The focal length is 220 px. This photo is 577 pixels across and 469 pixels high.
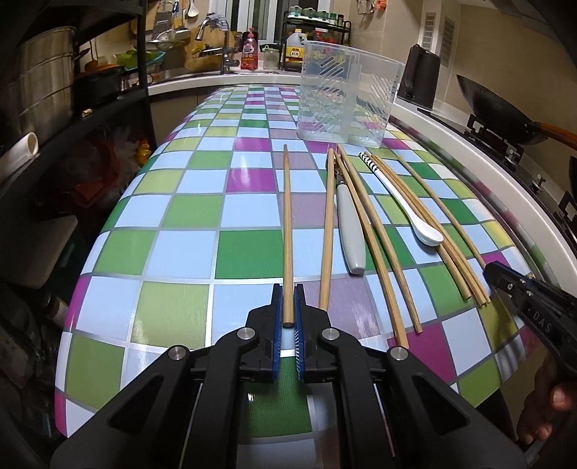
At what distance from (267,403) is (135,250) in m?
0.139

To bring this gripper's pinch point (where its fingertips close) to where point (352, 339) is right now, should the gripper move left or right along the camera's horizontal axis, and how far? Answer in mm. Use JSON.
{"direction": "right", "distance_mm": 24}

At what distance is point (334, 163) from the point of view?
24.7 centimetres

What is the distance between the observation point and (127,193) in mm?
189

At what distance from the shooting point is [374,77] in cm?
24.8

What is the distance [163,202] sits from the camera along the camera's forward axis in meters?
0.182

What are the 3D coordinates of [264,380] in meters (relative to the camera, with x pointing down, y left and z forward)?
(0.051, 0.008, 0.065)

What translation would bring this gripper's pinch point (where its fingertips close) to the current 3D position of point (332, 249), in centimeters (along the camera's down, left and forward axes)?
(-2.4, -3.2, 2.9)

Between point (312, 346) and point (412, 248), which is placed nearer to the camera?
point (312, 346)

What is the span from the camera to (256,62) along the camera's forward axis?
1.015m

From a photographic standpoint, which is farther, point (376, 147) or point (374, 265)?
point (376, 147)

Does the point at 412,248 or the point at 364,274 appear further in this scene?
the point at 412,248

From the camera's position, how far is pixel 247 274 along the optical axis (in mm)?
141

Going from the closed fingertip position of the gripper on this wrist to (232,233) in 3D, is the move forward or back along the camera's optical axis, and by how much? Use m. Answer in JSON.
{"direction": "forward", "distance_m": 0.034}

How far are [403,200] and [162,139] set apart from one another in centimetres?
98.5

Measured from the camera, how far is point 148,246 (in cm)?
14.4

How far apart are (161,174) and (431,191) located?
32.9cm

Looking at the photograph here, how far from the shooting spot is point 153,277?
0.127 metres

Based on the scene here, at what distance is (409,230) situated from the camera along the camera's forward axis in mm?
186

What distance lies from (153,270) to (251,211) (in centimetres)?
9.3

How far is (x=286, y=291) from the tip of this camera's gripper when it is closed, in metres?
0.002

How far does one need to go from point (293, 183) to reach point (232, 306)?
5.62 inches

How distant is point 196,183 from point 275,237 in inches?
4.26

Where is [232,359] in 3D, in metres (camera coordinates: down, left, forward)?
(0.041, 0.019, 0.064)

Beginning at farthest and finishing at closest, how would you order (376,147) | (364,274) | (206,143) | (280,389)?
(376,147), (206,143), (364,274), (280,389)

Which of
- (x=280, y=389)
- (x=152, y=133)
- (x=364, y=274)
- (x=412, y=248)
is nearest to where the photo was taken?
(x=280, y=389)

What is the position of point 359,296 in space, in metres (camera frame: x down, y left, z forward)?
(0.040, -0.046, 0.136)
